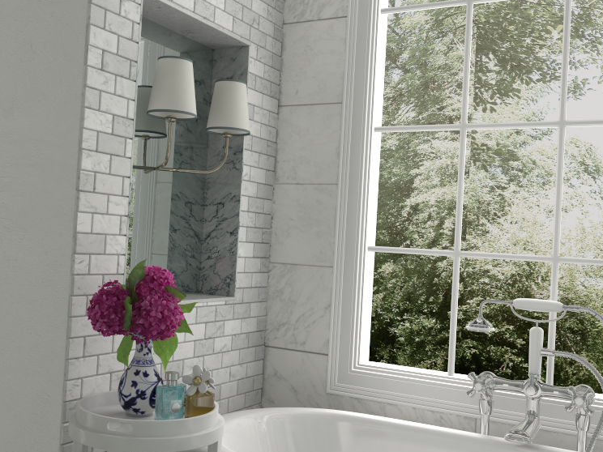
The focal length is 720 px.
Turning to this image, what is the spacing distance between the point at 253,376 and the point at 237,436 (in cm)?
67

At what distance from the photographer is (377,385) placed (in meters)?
3.04

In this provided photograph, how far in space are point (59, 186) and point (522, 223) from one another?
20.7 feet

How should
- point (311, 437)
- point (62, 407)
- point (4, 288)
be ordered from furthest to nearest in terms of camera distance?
point (311, 437)
point (4, 288)
point (62, 407)

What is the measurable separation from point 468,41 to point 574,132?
16.7 feet

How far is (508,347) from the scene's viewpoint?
7779mm

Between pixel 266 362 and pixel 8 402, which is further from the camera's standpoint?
pixel 266 362

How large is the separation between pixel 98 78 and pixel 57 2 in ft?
0.98

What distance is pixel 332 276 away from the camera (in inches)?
124

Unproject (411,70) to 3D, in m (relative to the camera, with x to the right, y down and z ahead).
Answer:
(1.29, -1.83, 8.46)

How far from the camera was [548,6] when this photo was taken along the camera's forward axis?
25.5 feet

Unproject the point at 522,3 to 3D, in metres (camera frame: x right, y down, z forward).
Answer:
(2.41, -2.43, 7.89)

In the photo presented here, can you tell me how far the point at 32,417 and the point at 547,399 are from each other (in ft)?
6.05

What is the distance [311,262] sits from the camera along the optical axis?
3.22 m

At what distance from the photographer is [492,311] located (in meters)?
7.88

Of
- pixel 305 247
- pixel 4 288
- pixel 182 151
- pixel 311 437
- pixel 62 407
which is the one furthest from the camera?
pixel 305 247

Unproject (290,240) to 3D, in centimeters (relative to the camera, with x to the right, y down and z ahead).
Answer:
(-5, 7, 327)

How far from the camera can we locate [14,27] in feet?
8.02

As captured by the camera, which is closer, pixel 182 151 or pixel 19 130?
pixel 19 130

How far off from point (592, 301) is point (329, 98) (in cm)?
524

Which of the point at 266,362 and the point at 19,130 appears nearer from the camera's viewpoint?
the point at 19,130

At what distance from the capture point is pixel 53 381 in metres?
2.28

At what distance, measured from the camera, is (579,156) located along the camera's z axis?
753cm
